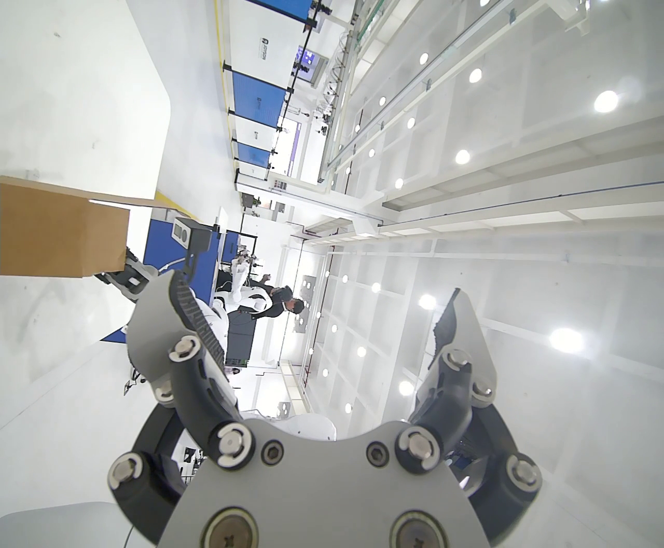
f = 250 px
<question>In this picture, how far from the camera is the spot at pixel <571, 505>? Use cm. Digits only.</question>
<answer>232.3</answer>
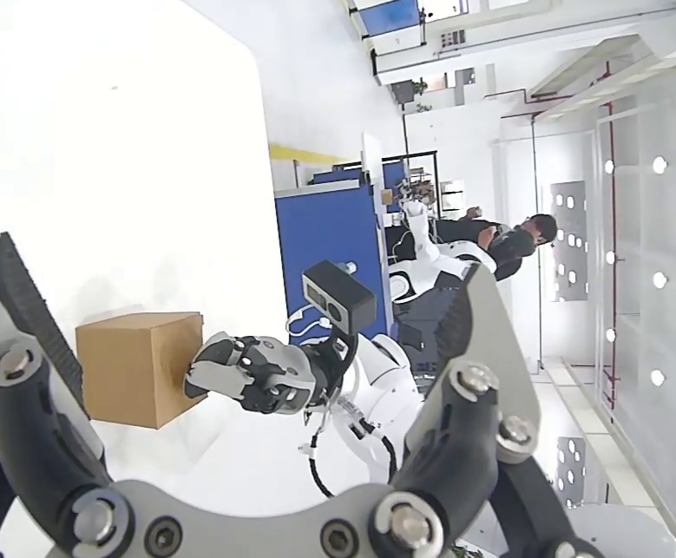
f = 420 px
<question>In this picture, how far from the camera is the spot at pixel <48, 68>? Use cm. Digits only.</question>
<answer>29.3</answer>
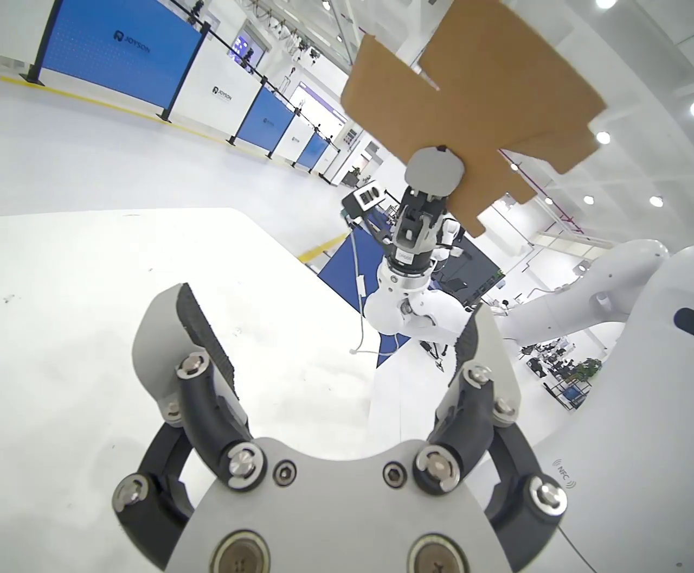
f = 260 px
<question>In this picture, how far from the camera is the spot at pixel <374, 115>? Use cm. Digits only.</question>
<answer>27.6</answer>
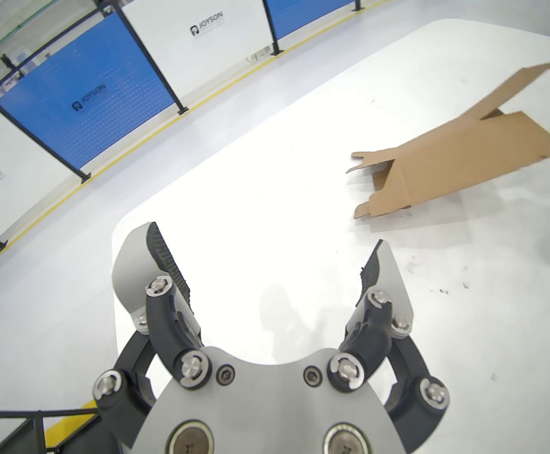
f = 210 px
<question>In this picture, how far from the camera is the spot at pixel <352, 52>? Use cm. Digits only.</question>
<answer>201.4</answer>
